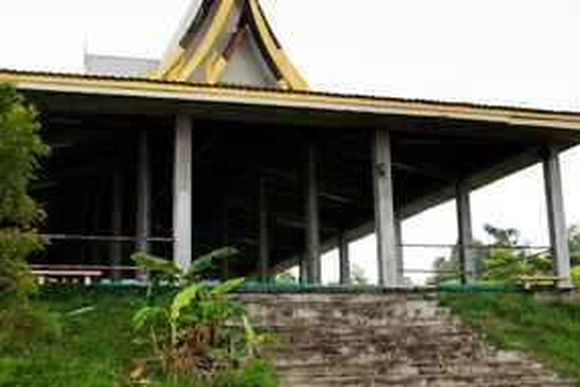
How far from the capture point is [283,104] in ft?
39.4

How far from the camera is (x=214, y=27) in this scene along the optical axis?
1587 centimetres

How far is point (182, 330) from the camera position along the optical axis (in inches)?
354

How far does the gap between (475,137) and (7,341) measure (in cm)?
811

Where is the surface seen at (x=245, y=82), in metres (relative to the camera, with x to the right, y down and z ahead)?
(-0.89, -2.21, 16.62)

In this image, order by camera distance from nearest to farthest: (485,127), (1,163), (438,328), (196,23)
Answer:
(1,163) < (438,328) < (485,127) < (196,23)

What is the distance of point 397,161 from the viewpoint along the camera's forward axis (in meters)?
16.1

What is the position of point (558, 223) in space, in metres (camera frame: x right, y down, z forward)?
(4.37, 0.48, 13.55)

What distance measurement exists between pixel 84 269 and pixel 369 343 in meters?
4.09

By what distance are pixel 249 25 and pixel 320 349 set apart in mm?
8361

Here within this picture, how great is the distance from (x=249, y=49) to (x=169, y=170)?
10.1ft

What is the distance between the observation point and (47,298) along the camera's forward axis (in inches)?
418

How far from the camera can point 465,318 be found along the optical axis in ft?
37.1

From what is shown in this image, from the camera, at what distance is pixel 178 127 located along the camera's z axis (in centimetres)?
1211

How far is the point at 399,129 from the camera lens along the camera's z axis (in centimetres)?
1322

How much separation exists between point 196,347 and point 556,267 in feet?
22.2

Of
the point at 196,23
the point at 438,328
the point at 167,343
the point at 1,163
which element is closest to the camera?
the point at 1,163

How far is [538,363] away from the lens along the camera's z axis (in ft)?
32.8

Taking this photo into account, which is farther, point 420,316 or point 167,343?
point 420,316

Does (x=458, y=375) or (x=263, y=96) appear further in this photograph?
(x=263, y=96)

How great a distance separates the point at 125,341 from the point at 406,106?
555 centimetres

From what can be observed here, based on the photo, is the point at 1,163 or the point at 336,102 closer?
the point at 1,163

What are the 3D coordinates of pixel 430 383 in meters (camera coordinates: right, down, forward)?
(1.51, 2.05, 9.02)
